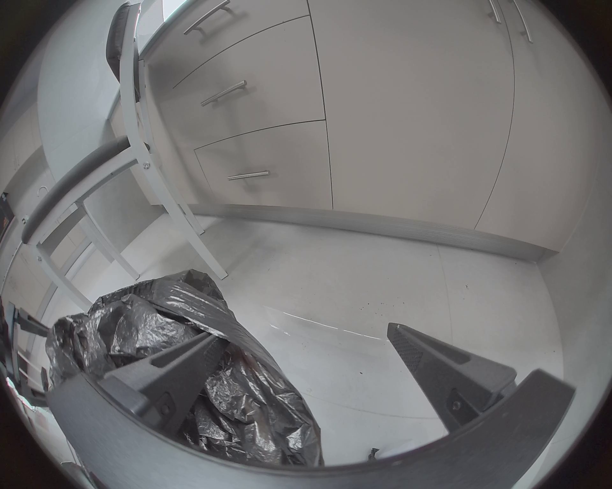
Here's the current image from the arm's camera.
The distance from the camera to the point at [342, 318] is 13.2 in.
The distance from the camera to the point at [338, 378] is 9.8 in.
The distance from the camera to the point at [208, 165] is 18.7 in.
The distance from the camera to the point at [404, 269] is 15.7 in.
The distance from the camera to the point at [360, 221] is 19.6 in.
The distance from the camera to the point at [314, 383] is 9.8 in.
